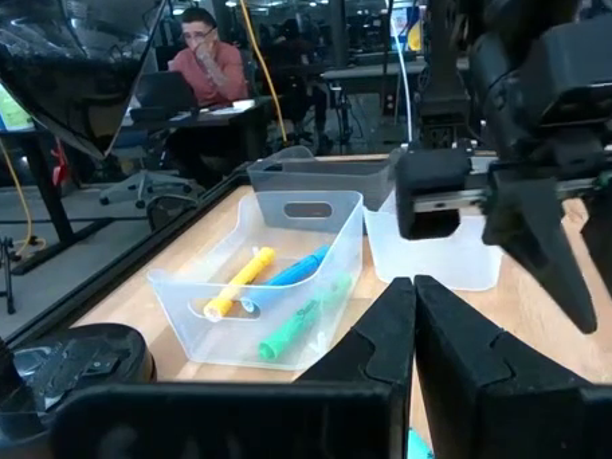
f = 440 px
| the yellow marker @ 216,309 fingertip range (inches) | 9.7 |
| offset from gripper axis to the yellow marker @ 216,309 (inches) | 4.9 to the left, then 4.4 down |
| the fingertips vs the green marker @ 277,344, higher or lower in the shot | higher |
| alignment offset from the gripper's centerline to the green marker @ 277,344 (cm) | 8.2 to the left, then 14.1 down |
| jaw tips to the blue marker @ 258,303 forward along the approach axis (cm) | 17.8 |
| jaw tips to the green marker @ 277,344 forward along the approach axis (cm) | 17.8 |
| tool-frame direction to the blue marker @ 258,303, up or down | down |
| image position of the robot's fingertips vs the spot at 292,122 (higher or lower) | lower |
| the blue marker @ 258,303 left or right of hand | left |
